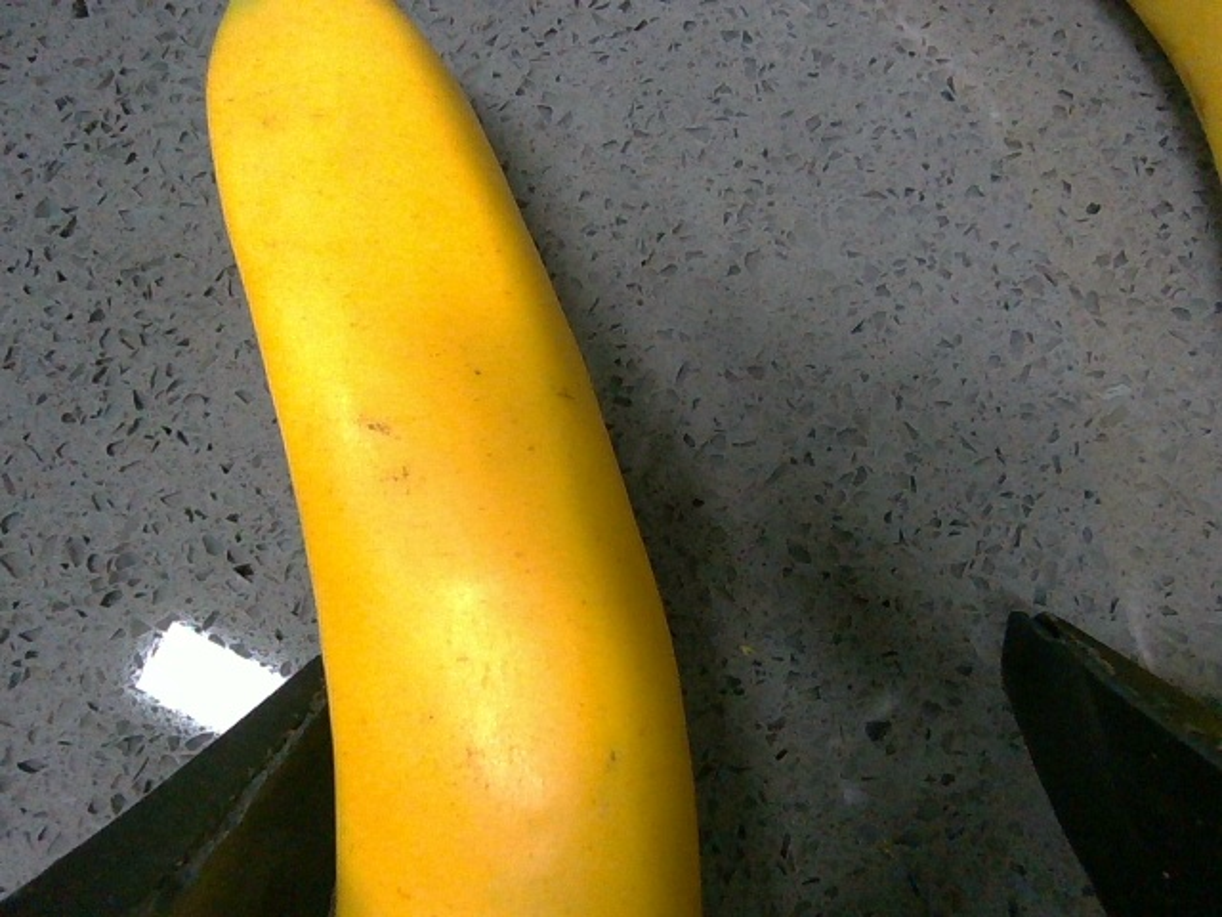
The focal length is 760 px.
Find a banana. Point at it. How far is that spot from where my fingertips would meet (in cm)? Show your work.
Where the fingertips would meet: at (671, 638), depth ≈ 10.0 cm
Banana: at (516, 765), depth ≈ 6.6 cm
Forward = object depth - fingertip depth = 6.6 - 10.0 = -3.4 cm
Right of the fingertips ≈ -1.6 cm
Down from the fingertips ≈ 0.4 cm
Distance = √(forward² + right² + down²) = √((-3.4)² + (-1.6)² + 0.4²) = 3.8 cm
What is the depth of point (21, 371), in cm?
11.4
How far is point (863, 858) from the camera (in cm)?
10.3
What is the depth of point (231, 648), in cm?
10.6
